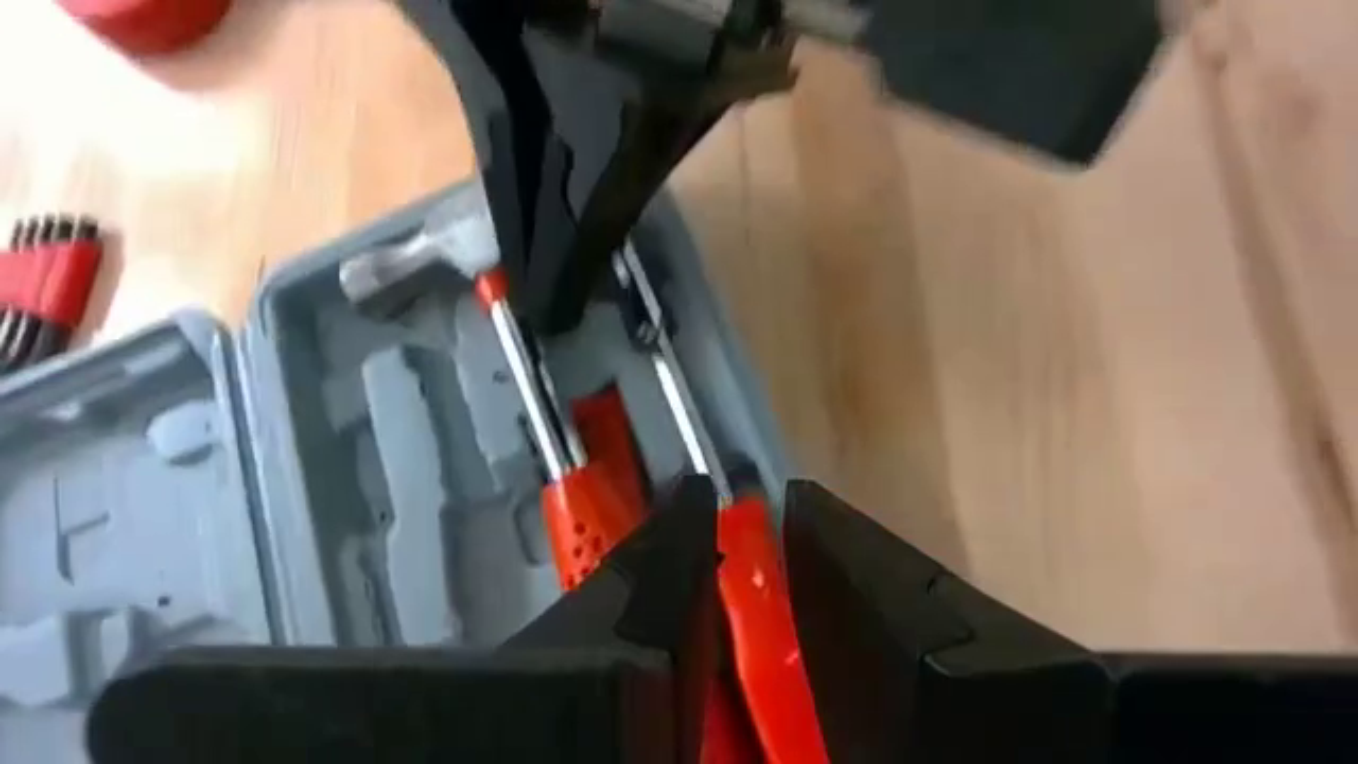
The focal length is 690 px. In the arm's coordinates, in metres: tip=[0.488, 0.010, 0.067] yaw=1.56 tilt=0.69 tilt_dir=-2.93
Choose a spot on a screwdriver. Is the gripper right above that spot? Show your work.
Screwdriver: at (752, 582)
Going straight down, the gripper lands at: (767, 537)
Gap right in the picture ≈ -0.004 m
Gap up in the picture ≈ -0.009 m
Picture right, in the arm's axes = (cos(yaw), sin(yaw)) = (cos(1.56), sin(1.56)) = (0.011, 1.000)
Picture up, in the arm's axes = (-sin(yaw), cos(yaw)) = (-1.000, 0.011)
Move = gap right · picture right + gap up · picture up = -0.004 · (0.011, 1.000) + (-0.009) · (-1.000, 0.011) = (0.009, -0.004) m
Goal = tip + move = (0.488, 0.010) + (0.009, -0.004) = (0.497, 0.006) m
Length of the move = √(0.009² + (-0.004)²) = 0.010 m
Lined up (within 0.02 m)? 0.010 < 0.02, so yes
